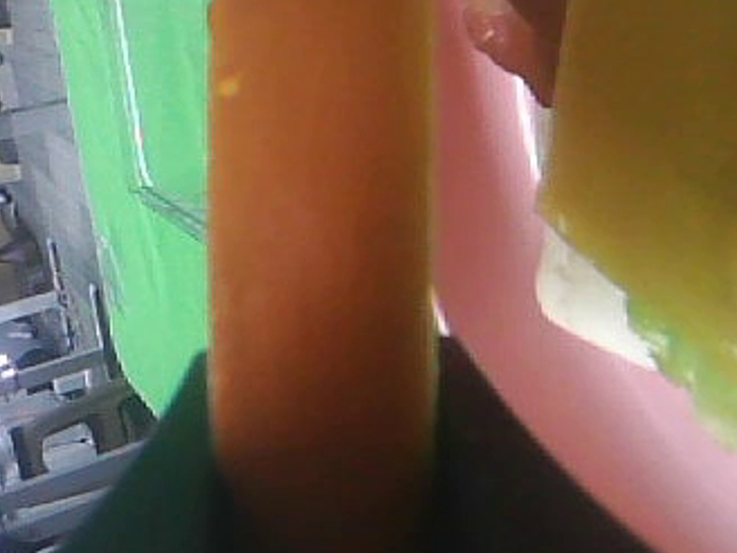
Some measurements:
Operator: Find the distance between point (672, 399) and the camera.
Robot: Approx. 22.0 cm.
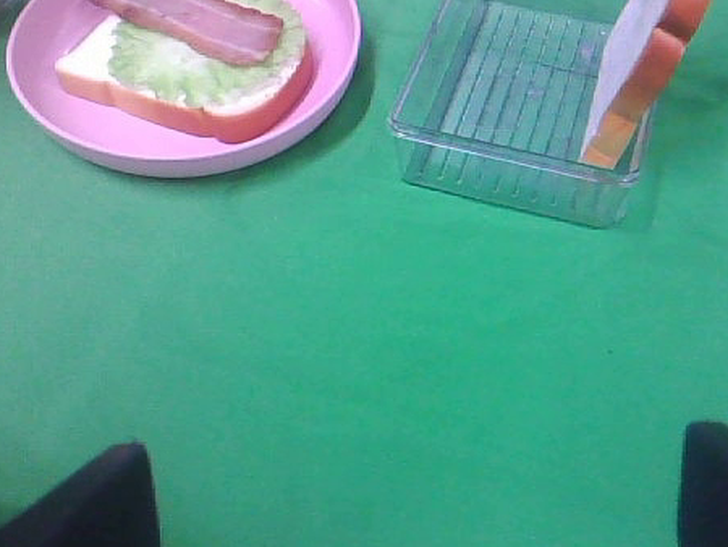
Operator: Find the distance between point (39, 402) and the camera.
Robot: Approx. 37.8 cm.
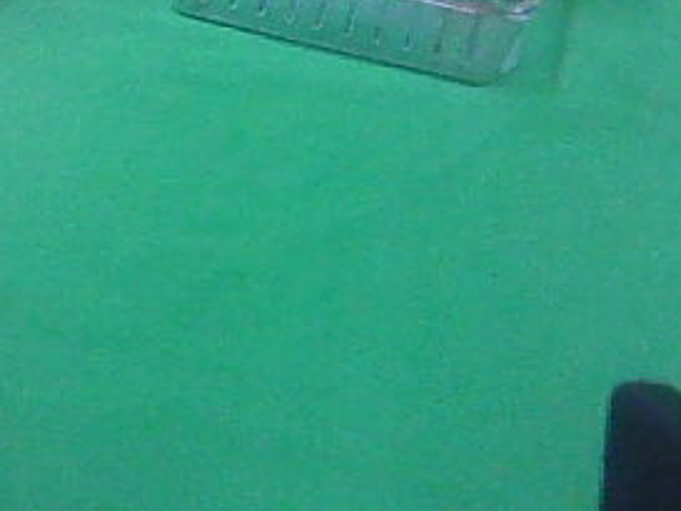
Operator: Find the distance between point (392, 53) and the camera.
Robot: Approx. 43.7 cm.
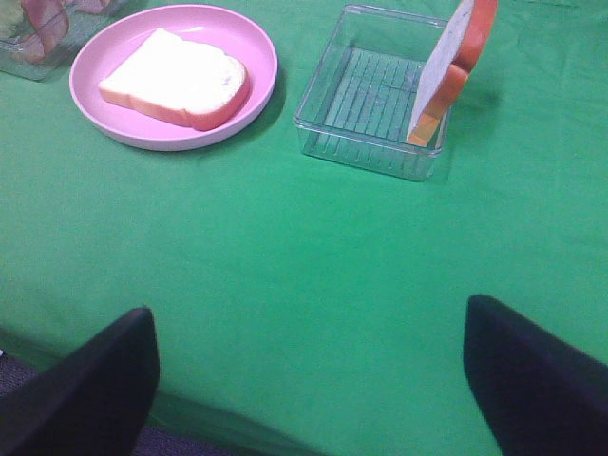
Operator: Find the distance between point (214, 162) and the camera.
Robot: Approx. 44.3 cm.
